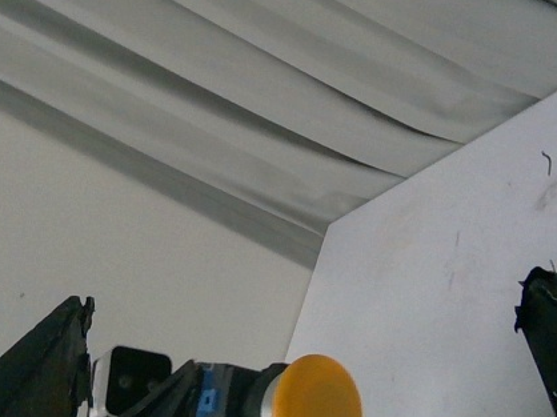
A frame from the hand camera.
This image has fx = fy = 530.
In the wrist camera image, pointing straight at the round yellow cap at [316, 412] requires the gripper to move down.
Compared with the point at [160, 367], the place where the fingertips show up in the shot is higher.
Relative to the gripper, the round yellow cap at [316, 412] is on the right.
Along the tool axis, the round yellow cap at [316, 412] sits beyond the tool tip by 1.5 inches.
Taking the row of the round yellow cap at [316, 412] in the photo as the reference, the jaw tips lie above it.
